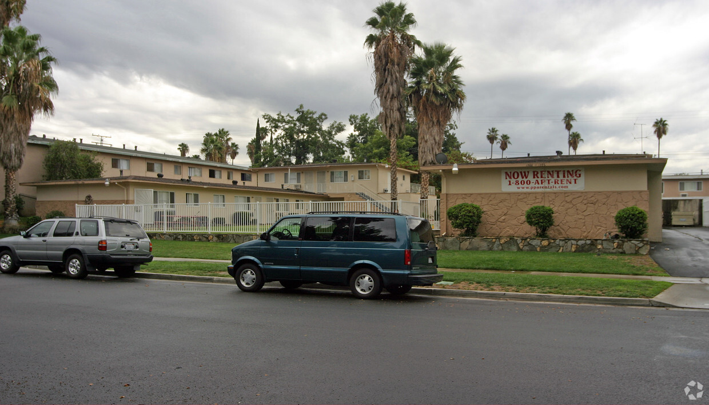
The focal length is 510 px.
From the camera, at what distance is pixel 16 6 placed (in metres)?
33.9

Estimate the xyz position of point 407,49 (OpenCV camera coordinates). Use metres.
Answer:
(3.23, -9.35, 30.95)

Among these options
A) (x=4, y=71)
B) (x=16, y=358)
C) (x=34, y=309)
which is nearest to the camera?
(x=16, y=358)

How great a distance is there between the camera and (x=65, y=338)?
688cm

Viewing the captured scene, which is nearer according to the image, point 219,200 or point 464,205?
point 464,205

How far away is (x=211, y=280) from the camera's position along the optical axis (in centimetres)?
1375

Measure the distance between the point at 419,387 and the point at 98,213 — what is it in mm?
27878

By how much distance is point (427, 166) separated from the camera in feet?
69.6

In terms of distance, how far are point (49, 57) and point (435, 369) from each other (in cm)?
3480

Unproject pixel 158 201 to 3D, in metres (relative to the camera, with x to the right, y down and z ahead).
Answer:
(-12.64, -0.07, 32.66)

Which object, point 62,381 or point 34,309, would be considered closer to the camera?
point 62,381

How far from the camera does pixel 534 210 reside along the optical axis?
63.4ft

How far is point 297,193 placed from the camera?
43.4m

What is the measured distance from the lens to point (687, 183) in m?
48.5

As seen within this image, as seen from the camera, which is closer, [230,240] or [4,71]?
[230,240]

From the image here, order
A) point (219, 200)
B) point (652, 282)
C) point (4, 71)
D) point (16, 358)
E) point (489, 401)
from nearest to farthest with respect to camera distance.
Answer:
point (489, 401)
point (16, 358)
point (652, 282)
point (4, 71)
point (219, 200)

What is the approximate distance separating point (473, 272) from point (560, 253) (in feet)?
18.0

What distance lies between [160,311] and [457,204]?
1428cm

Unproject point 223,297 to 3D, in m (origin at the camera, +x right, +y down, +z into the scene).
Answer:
(-2.78, 2.02, 10.80)

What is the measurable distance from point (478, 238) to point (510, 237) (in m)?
1.18

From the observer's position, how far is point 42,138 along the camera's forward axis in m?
40.1

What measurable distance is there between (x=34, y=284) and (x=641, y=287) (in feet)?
46.7

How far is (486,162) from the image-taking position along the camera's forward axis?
21.5m
